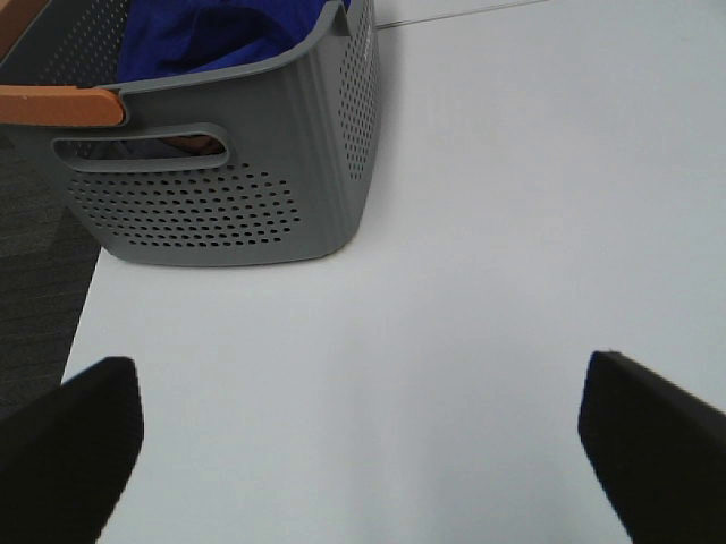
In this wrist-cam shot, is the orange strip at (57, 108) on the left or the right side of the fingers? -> From what I can see, left.
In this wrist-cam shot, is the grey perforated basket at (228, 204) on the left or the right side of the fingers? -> From what I can see, left.
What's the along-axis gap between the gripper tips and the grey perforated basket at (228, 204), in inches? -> 11.4in along the approach axis.
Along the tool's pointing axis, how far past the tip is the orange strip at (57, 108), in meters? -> Approximately 0.243m.
